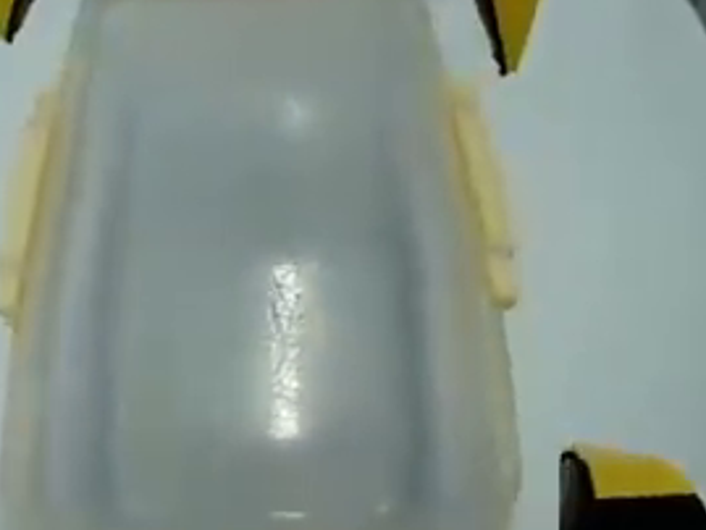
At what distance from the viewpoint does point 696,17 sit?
11.37 inches

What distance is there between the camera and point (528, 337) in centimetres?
19.5

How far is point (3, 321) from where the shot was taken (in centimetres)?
17.0

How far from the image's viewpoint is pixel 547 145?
22.8 cm

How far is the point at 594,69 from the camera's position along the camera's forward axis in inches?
9.89

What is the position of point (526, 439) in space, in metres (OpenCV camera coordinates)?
(0.062, 0.060, 0.182)

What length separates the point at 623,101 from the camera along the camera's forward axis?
0.246 metres

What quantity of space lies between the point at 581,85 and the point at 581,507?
0.214 m

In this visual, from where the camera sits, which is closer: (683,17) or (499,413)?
(499,413)

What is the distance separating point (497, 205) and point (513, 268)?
0.99 inches

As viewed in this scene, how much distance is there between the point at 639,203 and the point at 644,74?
8.3 cm

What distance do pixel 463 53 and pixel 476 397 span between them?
0.500 feet

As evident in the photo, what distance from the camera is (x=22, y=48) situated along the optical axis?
0.706 ft

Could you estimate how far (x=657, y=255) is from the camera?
8.50 inches

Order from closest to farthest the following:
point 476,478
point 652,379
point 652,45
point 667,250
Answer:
point 476,478
point 652,379
point 667,250
point 652,45

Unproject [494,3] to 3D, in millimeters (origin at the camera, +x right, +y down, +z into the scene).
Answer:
(43, -71, 142)

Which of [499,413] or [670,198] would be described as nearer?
[499,413]

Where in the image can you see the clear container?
(271, 313)
